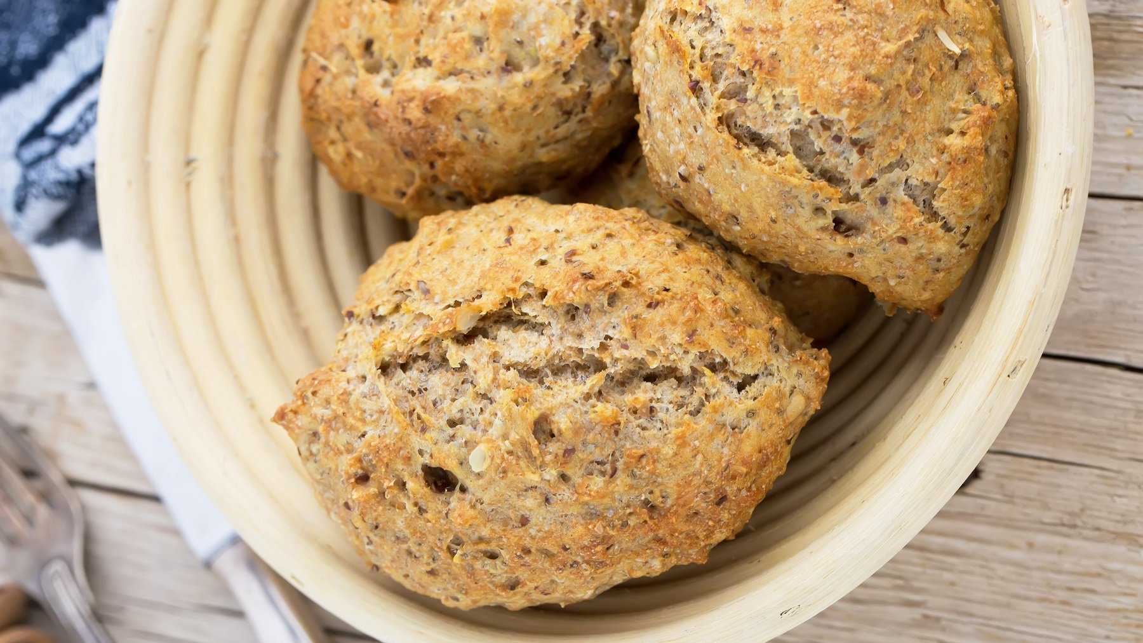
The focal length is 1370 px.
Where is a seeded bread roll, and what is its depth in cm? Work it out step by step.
Position in the image: (548, 403)
Edge pixels: (297, 444), (828, 361)
Size in the image = sqrt((828 - 297)^2 + (444 - 361)^2) = 537 px
True size: about 11.5 cm
Depth = focal length * true size / size in the image = 1370 * 11.5 / 537 = 29.3 cm
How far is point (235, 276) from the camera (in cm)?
36.2
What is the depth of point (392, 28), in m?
0.325
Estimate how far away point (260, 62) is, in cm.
36.7
